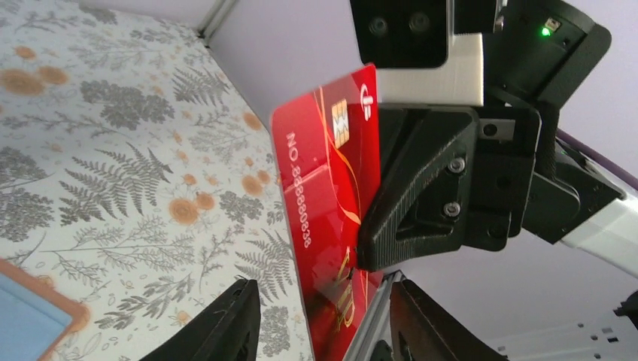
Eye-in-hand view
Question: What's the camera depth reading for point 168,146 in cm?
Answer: 48.5 cm.

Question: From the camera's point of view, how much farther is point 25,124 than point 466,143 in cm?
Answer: 22.6 cm.

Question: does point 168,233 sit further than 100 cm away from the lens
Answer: No.

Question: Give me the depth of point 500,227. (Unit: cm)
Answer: 15.3 cm.

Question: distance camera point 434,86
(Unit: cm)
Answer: 15.4 cm.

